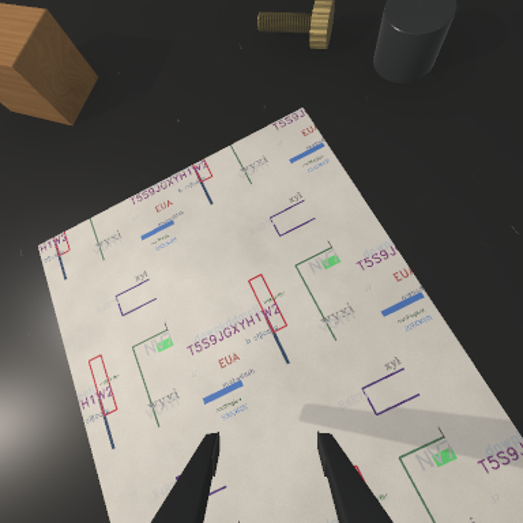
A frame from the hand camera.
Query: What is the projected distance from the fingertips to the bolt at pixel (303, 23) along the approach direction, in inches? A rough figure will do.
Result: 4 in.
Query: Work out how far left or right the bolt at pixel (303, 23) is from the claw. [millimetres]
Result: 24 mm to the right.
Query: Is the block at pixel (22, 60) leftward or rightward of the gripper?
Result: Left.
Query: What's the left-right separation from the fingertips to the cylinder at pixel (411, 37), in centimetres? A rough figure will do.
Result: 8 cm to the right.
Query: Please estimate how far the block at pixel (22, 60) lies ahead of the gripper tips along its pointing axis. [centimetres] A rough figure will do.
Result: 8 cm.
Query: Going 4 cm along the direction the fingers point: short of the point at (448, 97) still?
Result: Yes.
